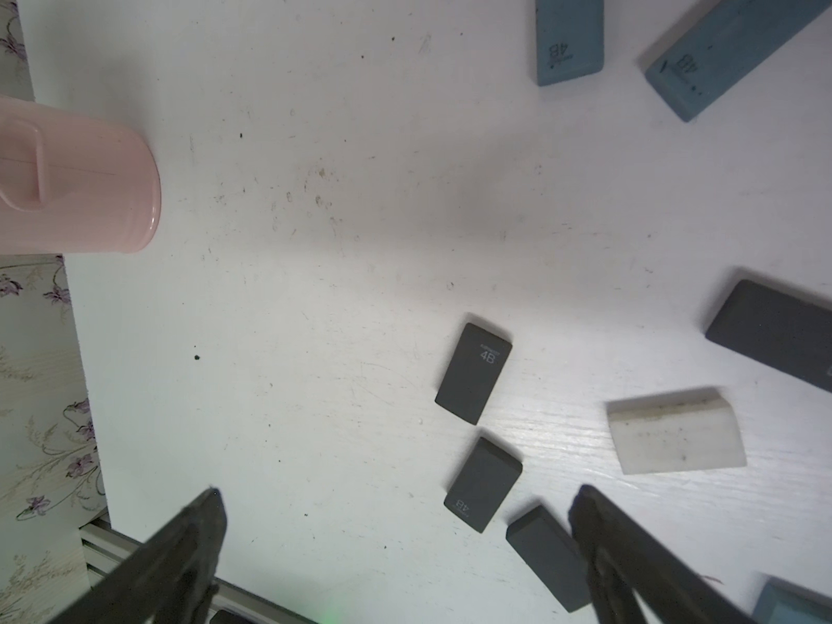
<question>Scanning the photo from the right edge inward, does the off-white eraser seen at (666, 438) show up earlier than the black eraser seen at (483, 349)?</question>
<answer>Yes.</answer>
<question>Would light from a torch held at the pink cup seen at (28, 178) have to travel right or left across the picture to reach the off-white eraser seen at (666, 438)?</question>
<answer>Right.</answer>
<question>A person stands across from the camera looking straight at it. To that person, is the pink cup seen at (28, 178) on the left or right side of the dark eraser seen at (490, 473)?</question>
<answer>Right.</answer>
